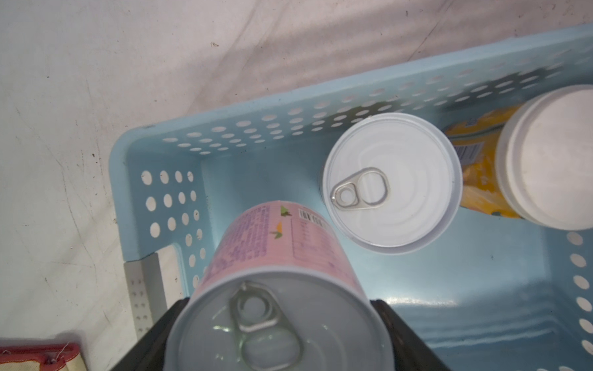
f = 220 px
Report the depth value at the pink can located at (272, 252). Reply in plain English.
From the viewpoint of this photo, the pink can located at (272, 252) is 7 cm away.

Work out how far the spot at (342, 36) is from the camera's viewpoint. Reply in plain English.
The spot at (342, 36) sits 19 cm from the camera.

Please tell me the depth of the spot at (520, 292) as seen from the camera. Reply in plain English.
From the viewpoint of this photo, the spot at (520, 292) is 19 cm away.

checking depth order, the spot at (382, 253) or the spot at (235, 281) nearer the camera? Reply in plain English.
Of the spot at (382, 253) and the spot at (235, 281), the shallower in depth is the spot at (235, 281).

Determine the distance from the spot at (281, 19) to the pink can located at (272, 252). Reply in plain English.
Taking depth into account, the spot at (281, 19) and the pink can located at (272, 252) are 19 cm apart.

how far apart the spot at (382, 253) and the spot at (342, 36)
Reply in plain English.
Measured in 3D, the distance from the spot at (382, 253) to the spot at (342, 36) is 16 cm.

